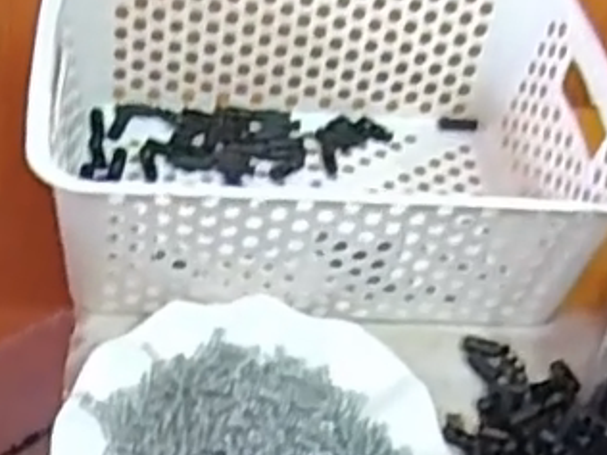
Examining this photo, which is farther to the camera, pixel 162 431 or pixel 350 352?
pixel 350 352

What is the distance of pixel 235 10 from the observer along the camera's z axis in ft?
2.147

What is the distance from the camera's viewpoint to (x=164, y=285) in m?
0.560

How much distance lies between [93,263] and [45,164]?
0.069 meters

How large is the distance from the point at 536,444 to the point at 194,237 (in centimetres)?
19.4

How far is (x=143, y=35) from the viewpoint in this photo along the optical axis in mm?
657

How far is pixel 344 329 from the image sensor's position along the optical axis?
1.871 feet

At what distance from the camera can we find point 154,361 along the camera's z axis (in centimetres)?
54.3

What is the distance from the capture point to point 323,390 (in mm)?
534

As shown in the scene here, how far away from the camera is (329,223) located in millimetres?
523

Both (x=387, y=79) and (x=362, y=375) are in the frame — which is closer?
(x=362, y=375)

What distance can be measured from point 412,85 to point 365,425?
26.0 centimetres

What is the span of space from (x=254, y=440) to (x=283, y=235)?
0.357ft

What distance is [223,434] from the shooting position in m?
0.488

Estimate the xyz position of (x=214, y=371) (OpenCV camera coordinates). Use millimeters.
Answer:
(-45, 72, 536)

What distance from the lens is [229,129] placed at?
0.684m

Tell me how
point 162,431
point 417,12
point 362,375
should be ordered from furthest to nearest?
point 417,12 > point 362,375 > point 162,431

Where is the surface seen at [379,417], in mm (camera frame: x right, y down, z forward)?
(37, 94, 544)

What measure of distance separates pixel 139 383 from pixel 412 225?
0.155 meters

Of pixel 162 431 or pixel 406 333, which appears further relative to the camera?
pixel 406 333

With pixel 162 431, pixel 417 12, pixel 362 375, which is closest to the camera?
pixel 162 431

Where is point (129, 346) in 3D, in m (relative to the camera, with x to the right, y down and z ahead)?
(-0.088, 0.061, 0.543)

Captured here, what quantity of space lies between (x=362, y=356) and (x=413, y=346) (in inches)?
1.91
